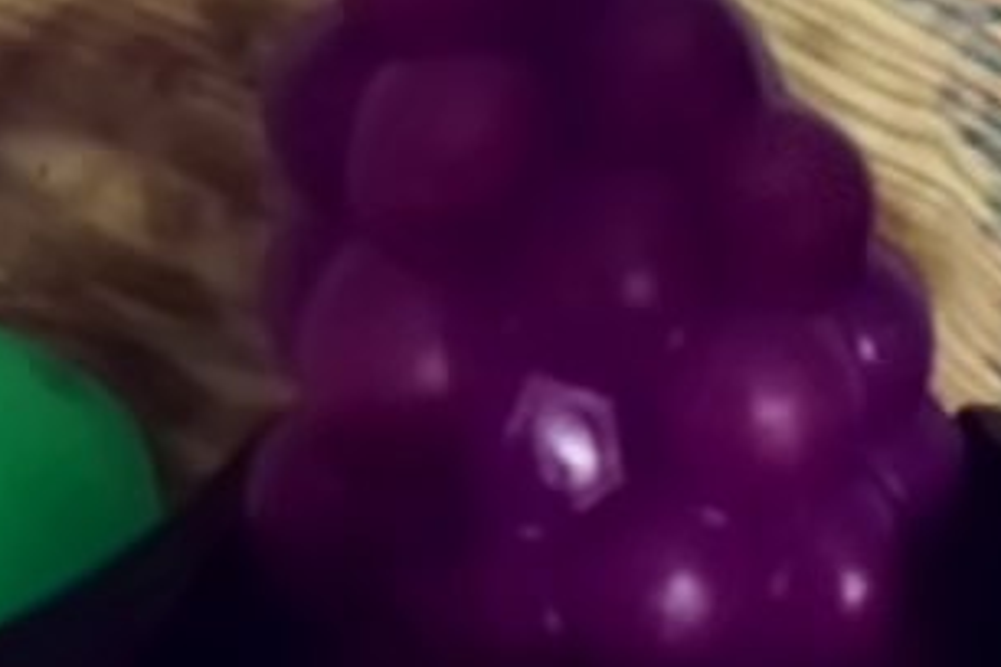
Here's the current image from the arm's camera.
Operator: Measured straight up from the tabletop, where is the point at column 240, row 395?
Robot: 0cm
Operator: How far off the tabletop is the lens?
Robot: 26cm
